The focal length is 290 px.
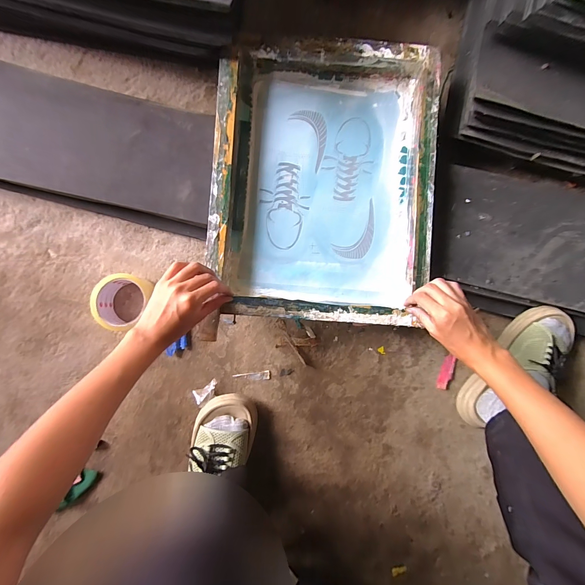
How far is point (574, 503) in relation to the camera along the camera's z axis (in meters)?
0.266

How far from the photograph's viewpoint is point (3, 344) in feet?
1.673

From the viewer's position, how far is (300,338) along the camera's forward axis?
0.539 meters

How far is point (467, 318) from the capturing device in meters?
0.372

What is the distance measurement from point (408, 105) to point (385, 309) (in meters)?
0.359

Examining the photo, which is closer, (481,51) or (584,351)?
(481,51)

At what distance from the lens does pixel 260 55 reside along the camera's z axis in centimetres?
47.3

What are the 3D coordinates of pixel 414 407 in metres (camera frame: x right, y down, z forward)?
(0.225, 0.212, 0.542)

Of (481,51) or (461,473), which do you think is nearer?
(481,51)

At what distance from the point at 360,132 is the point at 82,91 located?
478 mm

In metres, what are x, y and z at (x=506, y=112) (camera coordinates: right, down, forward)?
(0.334, -0.281, 0.457)

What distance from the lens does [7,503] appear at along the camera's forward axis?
22.0cm

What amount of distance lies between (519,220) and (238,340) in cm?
54.2

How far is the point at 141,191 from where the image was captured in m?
0.483

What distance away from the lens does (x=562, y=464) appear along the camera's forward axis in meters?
0.274

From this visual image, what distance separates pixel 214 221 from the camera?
1.474ft

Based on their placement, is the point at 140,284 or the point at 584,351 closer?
the point at 140,284

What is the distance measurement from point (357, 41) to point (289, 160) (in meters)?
0.213

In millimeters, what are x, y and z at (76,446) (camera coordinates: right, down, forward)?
(-200, 143, 270)

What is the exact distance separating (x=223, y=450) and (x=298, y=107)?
1.912 feet

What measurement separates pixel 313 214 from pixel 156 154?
28.3 cm
